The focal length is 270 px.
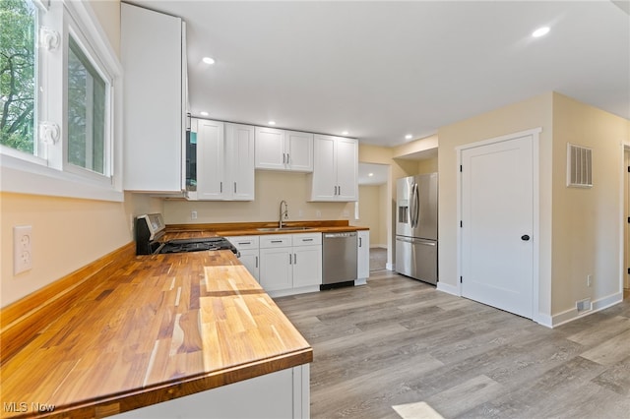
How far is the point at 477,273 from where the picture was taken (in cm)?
360

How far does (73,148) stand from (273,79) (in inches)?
73.8

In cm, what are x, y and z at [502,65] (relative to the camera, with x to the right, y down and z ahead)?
(161, -124, 236)

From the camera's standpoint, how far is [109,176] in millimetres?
1577

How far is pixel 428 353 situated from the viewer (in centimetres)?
230

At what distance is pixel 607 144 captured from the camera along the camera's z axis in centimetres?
340

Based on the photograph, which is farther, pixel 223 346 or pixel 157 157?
pixel 157 157

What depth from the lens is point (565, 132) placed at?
295 centimetres

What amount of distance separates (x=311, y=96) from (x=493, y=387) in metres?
3.00

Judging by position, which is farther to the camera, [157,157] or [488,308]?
[488,308]

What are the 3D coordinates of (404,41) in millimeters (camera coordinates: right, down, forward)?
(659, -1242, 2031)

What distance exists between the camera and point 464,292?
378cm

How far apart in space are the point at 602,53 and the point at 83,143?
359cm

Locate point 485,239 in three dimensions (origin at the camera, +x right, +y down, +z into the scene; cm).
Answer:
(217, 38, 349)

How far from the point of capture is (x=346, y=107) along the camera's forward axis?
133 inches

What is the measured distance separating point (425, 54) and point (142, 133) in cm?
217

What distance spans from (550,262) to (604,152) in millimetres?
1744

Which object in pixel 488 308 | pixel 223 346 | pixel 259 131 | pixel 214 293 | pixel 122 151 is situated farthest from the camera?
pixel 259 131

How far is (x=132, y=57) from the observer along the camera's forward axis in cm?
171

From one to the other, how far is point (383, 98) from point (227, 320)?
292 cm

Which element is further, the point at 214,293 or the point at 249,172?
the point at 249,172

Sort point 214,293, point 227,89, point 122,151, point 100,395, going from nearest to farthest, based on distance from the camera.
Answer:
point 100,395
point 214,293
point 122,151
point 227,89

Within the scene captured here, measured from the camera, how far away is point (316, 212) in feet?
15.8
